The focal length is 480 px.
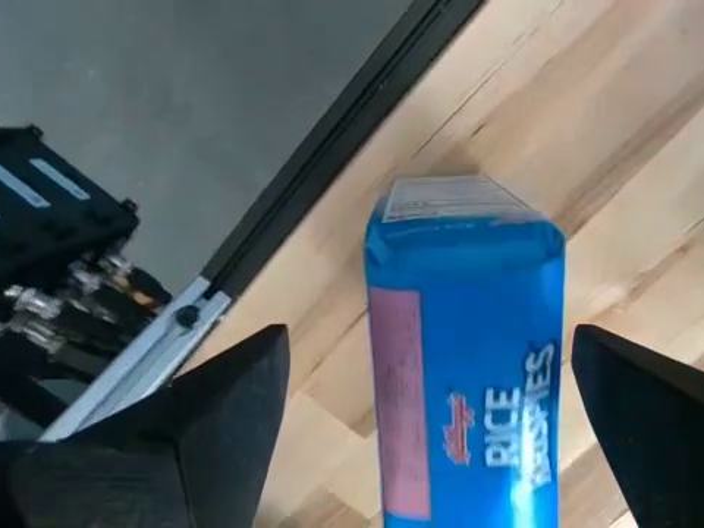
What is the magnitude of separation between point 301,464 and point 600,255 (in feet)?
0.598

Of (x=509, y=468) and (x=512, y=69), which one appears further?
(x=512, y=69)

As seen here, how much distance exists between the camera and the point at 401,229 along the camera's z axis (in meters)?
0.100

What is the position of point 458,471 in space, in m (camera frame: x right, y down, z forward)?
(0.024, 0.046, 0.103)

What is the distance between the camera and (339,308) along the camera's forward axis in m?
0.227

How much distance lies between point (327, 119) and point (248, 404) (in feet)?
0.498

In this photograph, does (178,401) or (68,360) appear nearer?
(178,401)

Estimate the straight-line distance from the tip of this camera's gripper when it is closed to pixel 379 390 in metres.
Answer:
0.017

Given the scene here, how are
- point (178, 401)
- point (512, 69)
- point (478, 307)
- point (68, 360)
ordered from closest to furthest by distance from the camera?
point (178, 401), point (478, 307), point (512, 69), point (68, 360)

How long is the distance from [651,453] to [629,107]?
0.164 metres

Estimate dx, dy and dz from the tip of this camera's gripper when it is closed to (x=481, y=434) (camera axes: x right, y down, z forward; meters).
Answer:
(0.008, 0.018, -0.008)

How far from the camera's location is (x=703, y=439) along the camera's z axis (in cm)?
6.2

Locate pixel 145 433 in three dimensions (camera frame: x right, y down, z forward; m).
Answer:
(-0.026, 0.022, 0.064)

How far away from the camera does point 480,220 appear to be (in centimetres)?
9.9

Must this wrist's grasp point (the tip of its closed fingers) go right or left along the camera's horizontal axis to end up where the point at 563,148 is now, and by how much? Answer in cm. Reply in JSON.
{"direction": "right", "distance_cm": 7.0}

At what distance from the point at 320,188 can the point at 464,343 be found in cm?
13.2

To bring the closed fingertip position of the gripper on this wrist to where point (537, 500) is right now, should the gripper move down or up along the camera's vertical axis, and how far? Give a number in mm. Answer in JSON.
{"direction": "down", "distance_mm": 35}

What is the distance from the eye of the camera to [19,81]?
924 millimetres

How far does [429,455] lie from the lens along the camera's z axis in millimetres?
104

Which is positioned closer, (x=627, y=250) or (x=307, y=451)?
(x=627, y=250)

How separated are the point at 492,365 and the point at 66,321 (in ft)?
0.724

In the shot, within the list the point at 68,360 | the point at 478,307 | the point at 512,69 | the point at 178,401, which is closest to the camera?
the point at 178,401

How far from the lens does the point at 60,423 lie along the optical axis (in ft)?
0.621

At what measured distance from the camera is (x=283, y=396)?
9.3 cm

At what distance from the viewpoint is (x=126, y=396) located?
0.659 feet

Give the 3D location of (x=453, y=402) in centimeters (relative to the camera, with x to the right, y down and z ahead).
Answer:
(2.2, 2.9, 9.9)

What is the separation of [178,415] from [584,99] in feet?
0.635
